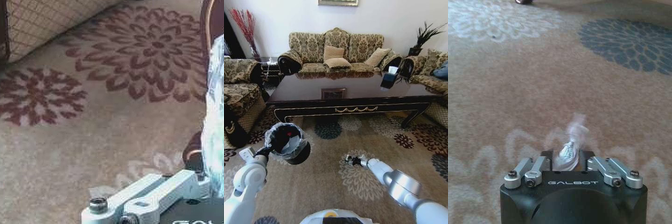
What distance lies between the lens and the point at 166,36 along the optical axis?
121.8cm

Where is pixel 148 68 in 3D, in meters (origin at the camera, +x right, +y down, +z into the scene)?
(0.101, -0.120, 1.052)

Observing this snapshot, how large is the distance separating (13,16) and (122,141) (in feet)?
1.159

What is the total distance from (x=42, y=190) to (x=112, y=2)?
730mm

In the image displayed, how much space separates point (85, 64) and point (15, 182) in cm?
41.5

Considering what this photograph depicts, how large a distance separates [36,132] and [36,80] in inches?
7.32

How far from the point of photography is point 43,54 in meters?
1.056

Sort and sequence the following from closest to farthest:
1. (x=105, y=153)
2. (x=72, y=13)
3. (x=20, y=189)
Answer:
(x=20, y=189) → (x=105, y=153) → (x=72, y=13)

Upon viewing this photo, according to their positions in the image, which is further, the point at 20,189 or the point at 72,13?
the point at 72,13

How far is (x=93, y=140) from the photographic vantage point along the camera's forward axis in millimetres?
815

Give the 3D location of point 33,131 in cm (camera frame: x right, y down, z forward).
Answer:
(-15.3, 3.7, 82.4)

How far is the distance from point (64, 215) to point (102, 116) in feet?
0.867

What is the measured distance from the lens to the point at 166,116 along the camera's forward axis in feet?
2.946

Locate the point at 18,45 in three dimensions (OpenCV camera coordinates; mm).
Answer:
(-205, -153, 913)

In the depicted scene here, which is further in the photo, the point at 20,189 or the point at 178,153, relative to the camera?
the point at 178,153

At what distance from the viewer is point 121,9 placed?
1335mm

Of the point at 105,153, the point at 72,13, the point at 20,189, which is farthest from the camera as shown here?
the point at 72,13

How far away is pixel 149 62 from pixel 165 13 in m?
0.356

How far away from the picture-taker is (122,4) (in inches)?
53.78

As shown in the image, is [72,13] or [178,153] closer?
[178,153]

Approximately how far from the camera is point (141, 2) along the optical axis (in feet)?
4.607

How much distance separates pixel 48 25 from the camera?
982mm

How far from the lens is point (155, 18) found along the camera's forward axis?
1.307 metres
